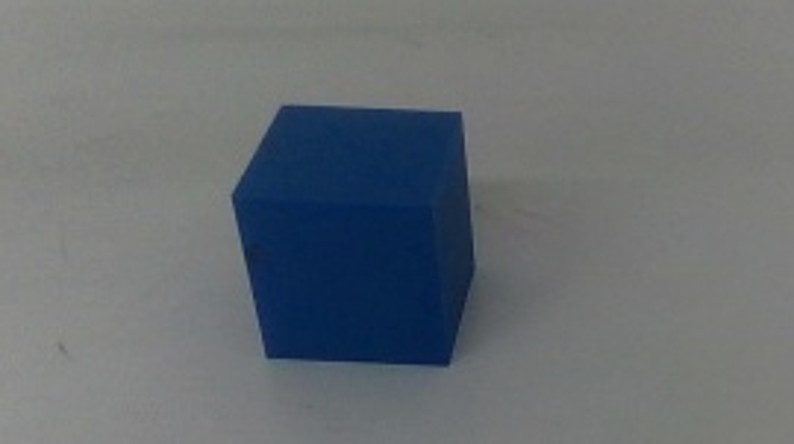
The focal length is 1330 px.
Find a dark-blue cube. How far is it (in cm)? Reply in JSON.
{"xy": [351, 236], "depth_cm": 34.1}
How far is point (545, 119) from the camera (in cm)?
48.4
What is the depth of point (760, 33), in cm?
54.1
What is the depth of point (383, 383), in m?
0.36
